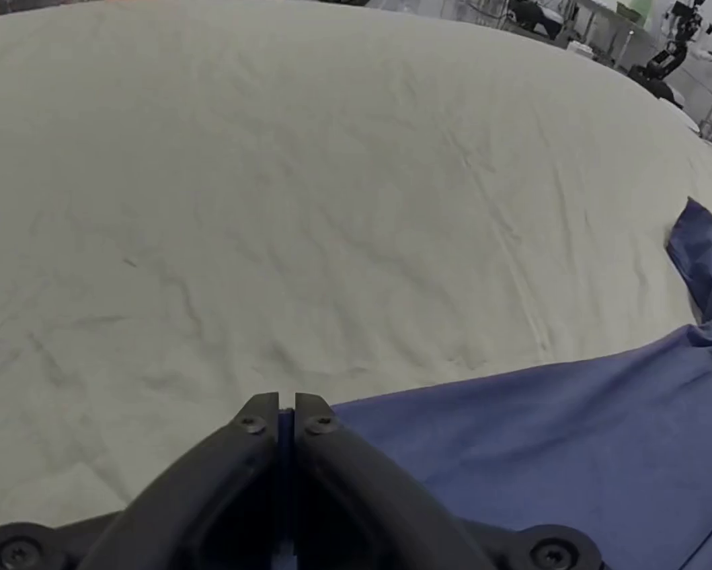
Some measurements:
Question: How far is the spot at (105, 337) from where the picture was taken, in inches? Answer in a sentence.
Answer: In this image, the depth of the spot at (105, 337) is roughly 6.9 in.

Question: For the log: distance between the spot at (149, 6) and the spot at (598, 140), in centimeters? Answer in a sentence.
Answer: The Euclidean distance from the spot at (149, 6) to the spot at (598, 140) measures 82.3 cm.

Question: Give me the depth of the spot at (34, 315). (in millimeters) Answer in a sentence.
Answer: The spot at (34, 315) has a depth from the camera of 166 mm.

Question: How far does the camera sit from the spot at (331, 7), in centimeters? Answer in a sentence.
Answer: The distance from the camera to the spot at (331, 7) is 64.6 cm.

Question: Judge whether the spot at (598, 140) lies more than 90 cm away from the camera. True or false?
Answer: false

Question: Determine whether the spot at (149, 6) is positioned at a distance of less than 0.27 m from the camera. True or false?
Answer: false

